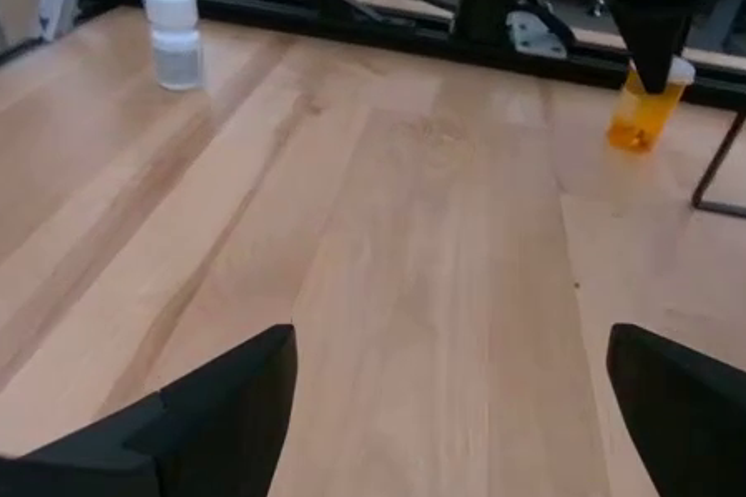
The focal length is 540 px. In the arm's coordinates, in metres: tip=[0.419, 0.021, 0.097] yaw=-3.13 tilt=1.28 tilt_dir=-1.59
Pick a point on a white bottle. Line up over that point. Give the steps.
White bottle: at (170, 0)
Spot straight below the gripper: below the picture
Error right in the picture ≈ -0.167 m
Error up in the picture ≈ 0.317 m
Picture right, in the arm's axes = (cos(yaw), sin(yaw)) = (cos(-3.13), sin(-3.13)) = (-1.000, -0.012)
Picture up, in the arm's axes = (-sin(yaw), cos(yaw)) = (0.012, -1.000)
Move = error right × picture right + error up × picture up = -0.167 × (-1.000, -0.012) + 0.317 × (0.012, -1.000) = (0.171, -0.315) m
New position = tip + move = (0.419, 0.021) + (0.171, -0.315) = (0.590, -0.294) m
Length of the move = √(0.171² + (-0.315)²) = 0.358 m
Lined up before the move (within 0.02 m)? 0.358 ≥ 0.02, so no
